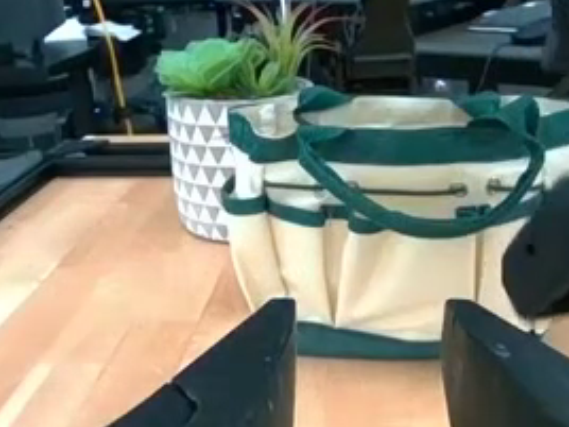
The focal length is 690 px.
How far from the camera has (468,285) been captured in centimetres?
38.7

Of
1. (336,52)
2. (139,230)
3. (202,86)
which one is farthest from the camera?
(336,52)

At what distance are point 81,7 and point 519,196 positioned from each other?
119.54 inches

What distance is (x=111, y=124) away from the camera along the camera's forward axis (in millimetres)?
2379

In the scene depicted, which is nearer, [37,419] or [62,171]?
[37,419]

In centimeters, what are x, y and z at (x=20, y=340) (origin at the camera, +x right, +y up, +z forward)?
(-17.9, -8.6, 47.0)

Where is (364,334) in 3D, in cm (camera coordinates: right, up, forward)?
(4.9, -7.4, 42.2)

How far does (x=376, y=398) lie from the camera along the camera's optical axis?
394mm

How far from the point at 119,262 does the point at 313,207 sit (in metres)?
0.249

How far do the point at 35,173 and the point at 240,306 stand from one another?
376 mm

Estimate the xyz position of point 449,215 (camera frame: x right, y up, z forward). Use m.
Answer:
(0.091, -0.001, 0.377)

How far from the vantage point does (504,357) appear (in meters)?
0.082

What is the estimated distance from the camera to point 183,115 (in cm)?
57.6

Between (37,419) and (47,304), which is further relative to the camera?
(47,304)

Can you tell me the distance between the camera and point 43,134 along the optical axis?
9.973 feet

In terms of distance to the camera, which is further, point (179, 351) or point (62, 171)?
point (62, 171)

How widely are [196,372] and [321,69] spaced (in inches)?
26.21

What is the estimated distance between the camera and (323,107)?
0.441m

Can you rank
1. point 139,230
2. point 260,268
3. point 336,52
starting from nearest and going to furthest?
point 260,268 < point 139,230 < point 336,52

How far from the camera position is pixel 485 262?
37.7cm

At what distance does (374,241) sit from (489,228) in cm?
6.2

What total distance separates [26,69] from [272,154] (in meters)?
1.760

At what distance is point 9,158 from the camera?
3545 mm
